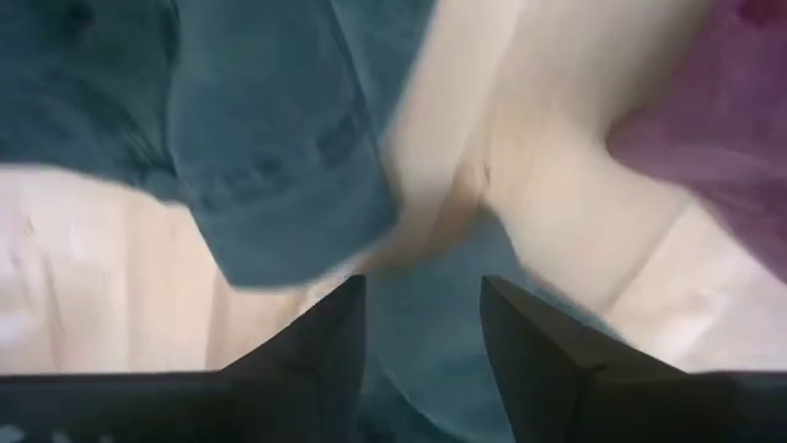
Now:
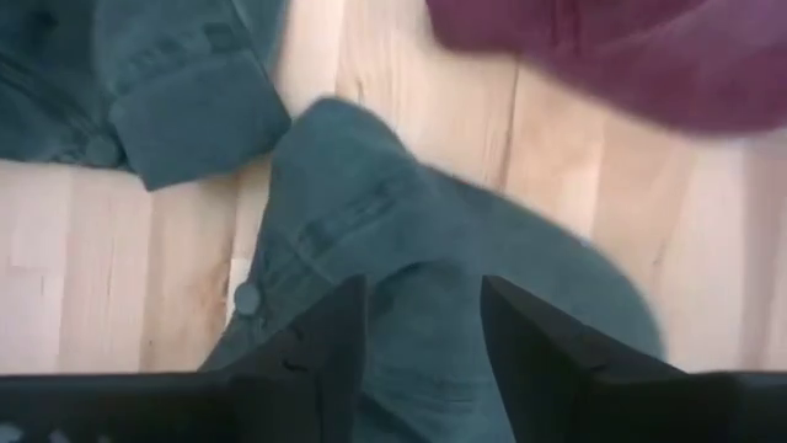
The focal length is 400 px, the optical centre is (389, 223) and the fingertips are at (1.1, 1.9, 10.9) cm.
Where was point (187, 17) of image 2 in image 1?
[300, 123]
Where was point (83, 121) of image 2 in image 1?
[135, 137]
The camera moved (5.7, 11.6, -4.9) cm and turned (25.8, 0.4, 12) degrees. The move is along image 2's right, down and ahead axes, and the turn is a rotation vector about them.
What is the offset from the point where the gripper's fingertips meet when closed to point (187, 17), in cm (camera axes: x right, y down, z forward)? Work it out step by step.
Match in image 1: (300, 123)
Lens distortion: small
With the camera's turn undone = (300, 123) rotated by (-25.8, -0.4, -12) degrees = (297, 326)
Shift in y = 326 − 17 = 309 px
Pixels from centre = 326 − 223 = 103 px
Depth = (focal length × move down − pixels from centre × move ahead) / shift = (400 × 11.6 − 103 × (-4.9)) / 309 = (4640 − (-504.7)) / 309 = 5144.7 / 309 = 16.6 cm
Right of the camera ≈ -8.5 cm
Down from the camera ≈ -8.7 cm
Offset = (right, down, depth) − fingertips = (-8.5, -8.7, 16.6) − (1.1, 1.9, 10.9) = (-9.6, -10.6, 5.7) cm
Would the fingertips close on that exact spot? no
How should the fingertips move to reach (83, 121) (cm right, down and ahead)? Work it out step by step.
Match in image 1: (135, 137)
Lens distortion: small
With the camera's turn undone = (135, 137) rotated by (-25.8, -0.4, -12) degrees = (128, 377)
Shift in y = 377 − 121 = 256 px
Pixels from centre = 377 − 223 = 154 px
Depth = (focal length × move down − pixels from centre × move ahead) / shift = (400 × 11.6 − 154 × (-4.9)) / 256 = (4640 − (-754.6)) / 256 = 5394.6 / 256 = 21.1 cm
Right of the camera ≈ -16.4 cm
Down from the camera ≈ -5.5 cm
Offset = (right, down, depth) − fingertips = (-16.4, -5.5, 21.1) − (1.1, 1.9, 10.9) = (-17.5, -7.4, 10.2) cm
Would the fingertips close on that exact spot? no
